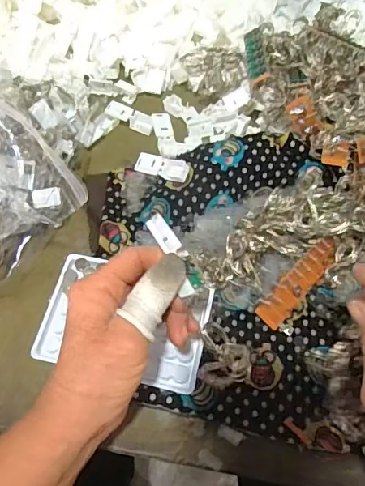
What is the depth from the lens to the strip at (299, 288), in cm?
37.9
